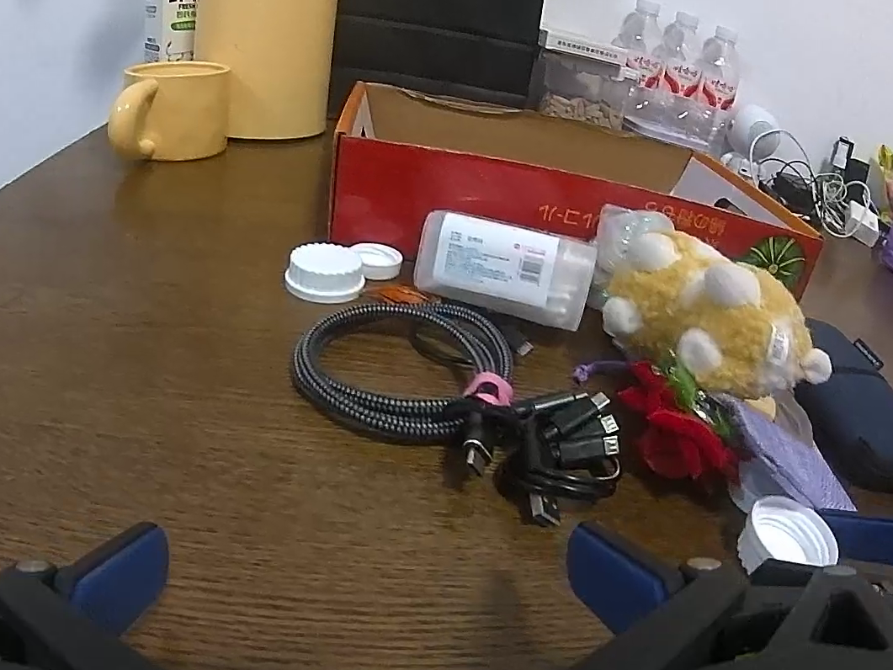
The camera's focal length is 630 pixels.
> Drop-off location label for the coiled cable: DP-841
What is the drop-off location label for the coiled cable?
DP-841
> The white lid at (786, 540) or the white bottle at (504, 271): which one is farther away from the camera?
The white bottle
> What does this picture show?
It shows a gripper over a wooden table scattered with cables, lids, a plush toy, a red artificial-looking flower and a red cardboard box.
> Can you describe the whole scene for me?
A cluttered dark wooden table holds a coiled braided cable, a bundle of black charging connectors, a white container lying on its side, several white lids and a yellow and white plush toy. A red cardboard box sits behind them, with a yellow mug off to the left and clear plastic bottles in the background. Dark gripper fingers with blue pads reach in from the bottom of the view.
> Please work out how wide the white bottle at (504, 271) is. Roughly is fine. Don't use digits.
Four centimetres
> What would a ruler say the white bottle at (504, 271) is, lengthwise? Roughly is fine. Don't use digits.
Eight centimetres
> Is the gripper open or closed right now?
The gripper is open.
